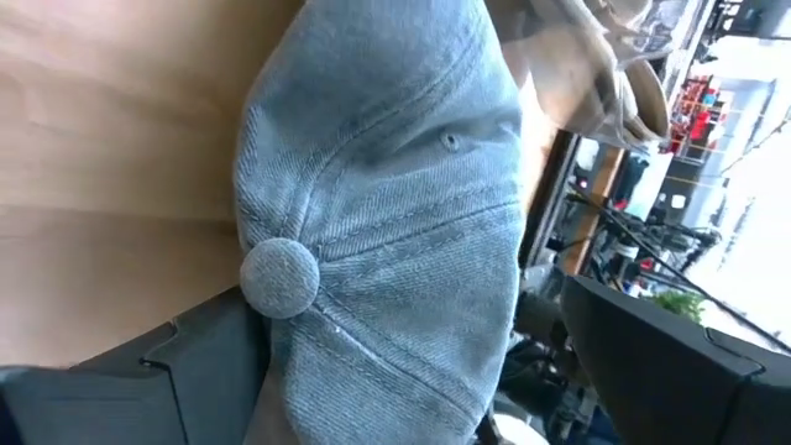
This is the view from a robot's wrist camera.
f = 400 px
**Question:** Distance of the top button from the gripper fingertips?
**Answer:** 4.6 centimeters

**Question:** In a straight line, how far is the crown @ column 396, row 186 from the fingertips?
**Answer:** 3.3 centimeters

